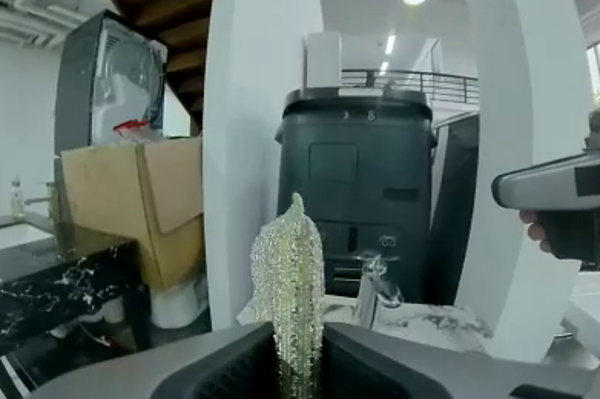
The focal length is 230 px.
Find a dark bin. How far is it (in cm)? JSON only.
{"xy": [372, 175], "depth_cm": 72.8}
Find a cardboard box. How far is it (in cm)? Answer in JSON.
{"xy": [135, 204], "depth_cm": 60.0}
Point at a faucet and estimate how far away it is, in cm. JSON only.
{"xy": [375, 280], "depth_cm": 37.2}
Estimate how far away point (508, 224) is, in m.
0.42
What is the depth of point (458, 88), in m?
4.76
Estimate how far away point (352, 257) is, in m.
0.78
